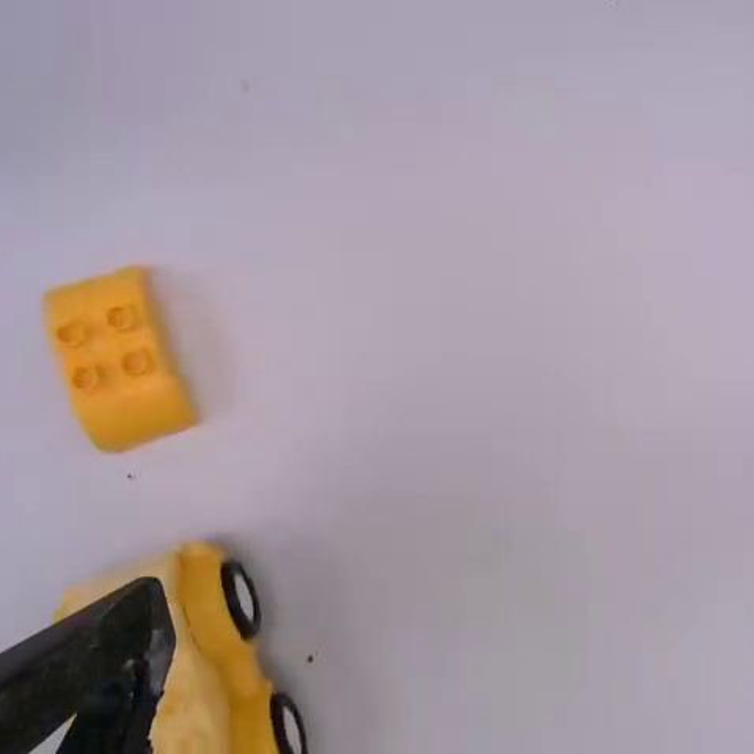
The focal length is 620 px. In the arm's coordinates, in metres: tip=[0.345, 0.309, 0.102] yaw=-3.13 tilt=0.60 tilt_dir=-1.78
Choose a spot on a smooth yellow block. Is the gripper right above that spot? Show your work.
Smooth yellow block: at (129, 396)
Spot straight below the gripper: (419, 526)
Error right in the image ≈ -0.095 m
Error up in the image ≈ 0.045 m
Image right, in the arm's axes = (cos(yaw), sin(yaw)) = (cos(-3.13), sin(-3.13)) = (-1.000, -0.012)
Image up, in the arm's axes = (-sin(yaw), cos(yaw)) = (0.012, -1.000)
Move = error right × image right + error up × image up = -0.095 × (-1.000, -0.012) + 0.045 × (0.012, -1.000) = (0.096, -0.044) m
Target = tip + move = (0.345, 0.309) + (0.096, -0.044) = (0.441, 0.265) m
Length of the move = √(0.096² + (-0.044)²) = 0.106 m
Lined up (within 0.02 m)? 0.106 ≥ 0.02, so no
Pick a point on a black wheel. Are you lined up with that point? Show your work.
Black wheel: at (237, 585)
Spot straight below the gripper: (419, 526)
Error right in the image ≈ -0.060 m
Error up in the image ≈ -0.015 m
Image right, in the arm's axes = (cos(yaw), sin(yaw)) = (cos(-3.13), sin(-3.13)) = (-1.000, -0.012)
Image up, in the arm's axes = (-sin(yaw), cos(yaw)) = (0.012, -1.000)
Move = error right × image right + error up × image up = -0.060 × (-1.000, -0.012) + (-0.015) × (0.012, -1.000) = (0.060, 0.016) m
Target = tip + move = (0.345, 0.309) + (0.060, 0.016) = (0.405, 0.325) m
Length of the move = √(0.060² + 0.016²) = 0.062 m
Lined up (within 0.02 m)? 0.062 ≥ 0.02, so no
